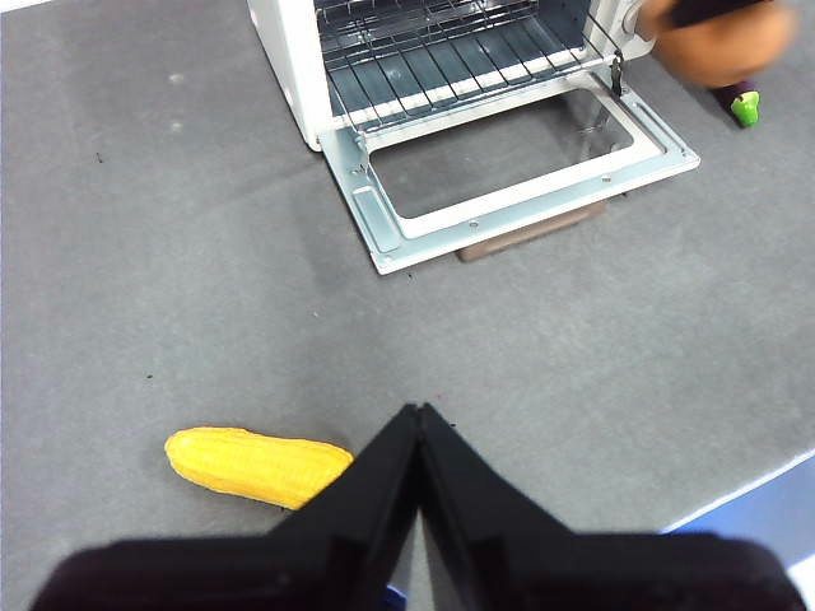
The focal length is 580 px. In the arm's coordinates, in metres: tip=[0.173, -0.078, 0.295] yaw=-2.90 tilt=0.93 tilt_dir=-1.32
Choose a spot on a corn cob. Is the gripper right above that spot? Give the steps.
Corn cob: pixel (256, 465)
Where the gripper would land: (424, 600)
Error right in the image ~ -0.107 m
Error up in the image ~ 0.073 m
Image right, in the arm's axes = (cos(yaw), sin(yaw)) = (cos(-2.90), sin(-2.90)) = (-0.971, -0.239)
Image up, in the arm's axes = (-sin(yaw), cos(yaw)) = (0.239, -0.971)
Move = error right * image right + error up * image up = -0.107 * (-0.971, -0.239) + 0.073 * (0.239, -0.971) = (0.121, -0.045) m
Goal = tip + move = (0.173, -0.078) + (0.121, -0.045) = (0.294, -0.123) m
Distance to move = sqrt(0.121**2 + (-0.045)**2) = 0.129 m
Lined up (within 0.02 m)? 0.129 >= 0.02, so no
